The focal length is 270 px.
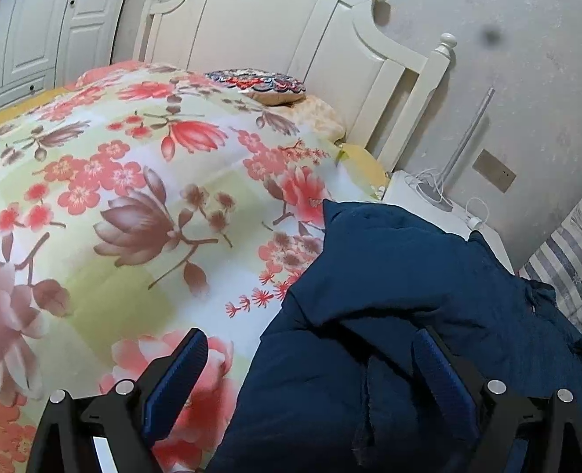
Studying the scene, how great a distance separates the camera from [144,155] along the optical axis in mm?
171

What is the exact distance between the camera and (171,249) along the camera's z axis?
15.4cm

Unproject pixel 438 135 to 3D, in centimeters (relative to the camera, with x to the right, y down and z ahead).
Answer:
(51.7, -37.6, 82.4)

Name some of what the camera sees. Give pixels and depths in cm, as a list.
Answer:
- patterned pillow [257, 84]: 66.8 cm
- white headboard [292, 41]: 84.1 cm
- dark blue padded jacket [402, 301]: 13.3 cm
- white nightstand [404, 194]: 78.0 cm
- floral bedspread [103, 205]: 13.5 cm

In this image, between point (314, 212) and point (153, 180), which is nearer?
point (153, 180)

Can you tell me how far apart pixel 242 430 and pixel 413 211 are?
72.7 centimetres

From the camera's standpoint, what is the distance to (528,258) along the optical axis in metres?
0.828

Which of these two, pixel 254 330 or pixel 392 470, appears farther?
pixel 254 330

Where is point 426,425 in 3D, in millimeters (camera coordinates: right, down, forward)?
(61, 86, 91)

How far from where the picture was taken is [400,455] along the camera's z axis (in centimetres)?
8.5

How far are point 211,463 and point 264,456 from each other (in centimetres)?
2.5

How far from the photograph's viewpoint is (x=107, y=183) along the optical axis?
143 mm

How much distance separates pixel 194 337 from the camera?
0.338ft

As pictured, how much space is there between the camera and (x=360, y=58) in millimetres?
777

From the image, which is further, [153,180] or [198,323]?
[153,180]

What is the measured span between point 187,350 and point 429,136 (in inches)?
39.66

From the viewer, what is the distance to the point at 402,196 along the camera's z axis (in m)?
0.766

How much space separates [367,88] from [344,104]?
0.105 metres
